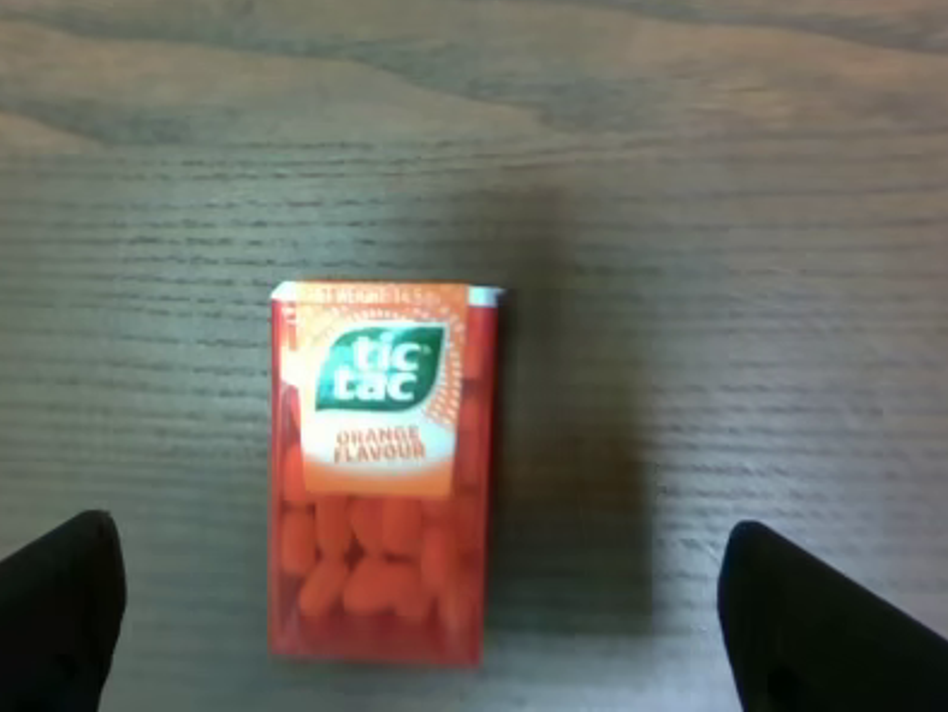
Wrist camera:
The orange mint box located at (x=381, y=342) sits 4 cm from the gripper's fingertips.
